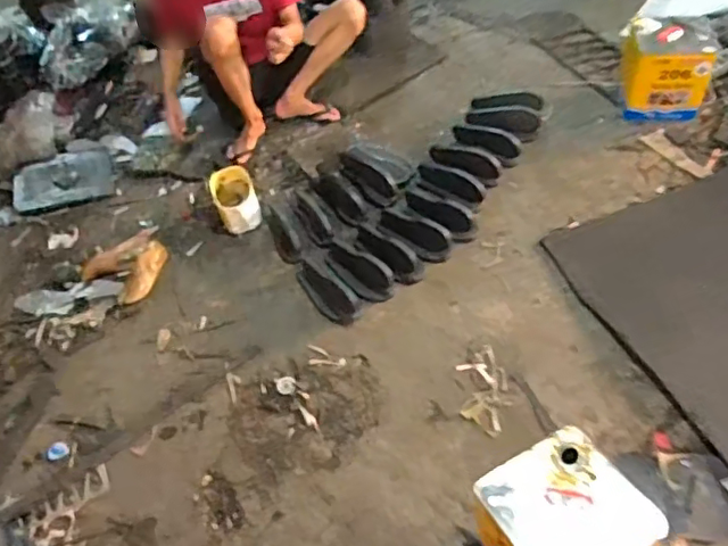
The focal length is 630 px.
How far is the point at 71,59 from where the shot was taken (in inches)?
93.72

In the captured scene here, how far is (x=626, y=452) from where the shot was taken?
1397mm

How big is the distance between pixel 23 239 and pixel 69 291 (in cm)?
32.3

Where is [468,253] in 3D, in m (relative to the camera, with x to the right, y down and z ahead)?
(0.296, -0.057, 1.803)

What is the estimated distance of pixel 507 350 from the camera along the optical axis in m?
1.612

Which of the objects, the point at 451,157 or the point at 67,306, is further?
the point at 451,157

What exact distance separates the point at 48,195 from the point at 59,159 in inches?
7.83

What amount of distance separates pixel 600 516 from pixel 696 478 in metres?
0.371

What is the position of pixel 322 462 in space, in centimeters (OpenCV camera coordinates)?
(-9.7, 44.1, 147.5)

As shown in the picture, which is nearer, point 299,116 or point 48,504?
point 48,504

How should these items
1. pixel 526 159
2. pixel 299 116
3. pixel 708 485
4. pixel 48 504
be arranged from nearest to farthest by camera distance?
pixel 708 485, pixel 48 504, pixel 526 159, pixel 299 116

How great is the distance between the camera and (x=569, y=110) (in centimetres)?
223.7

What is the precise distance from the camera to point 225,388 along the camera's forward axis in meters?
1.645

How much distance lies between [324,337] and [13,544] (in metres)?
0.834

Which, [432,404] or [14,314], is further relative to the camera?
[14,314]

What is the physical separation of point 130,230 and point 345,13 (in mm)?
1026

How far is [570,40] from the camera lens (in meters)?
2.576

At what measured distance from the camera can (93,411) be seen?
1596 millimetres

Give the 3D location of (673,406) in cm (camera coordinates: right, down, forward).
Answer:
(70.3, 30.3, 143.9)

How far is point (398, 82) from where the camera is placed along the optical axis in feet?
8.286

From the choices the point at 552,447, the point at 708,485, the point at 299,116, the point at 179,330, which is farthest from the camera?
the point at 299,116

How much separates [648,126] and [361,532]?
62.56 inches

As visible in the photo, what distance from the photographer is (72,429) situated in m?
1.582
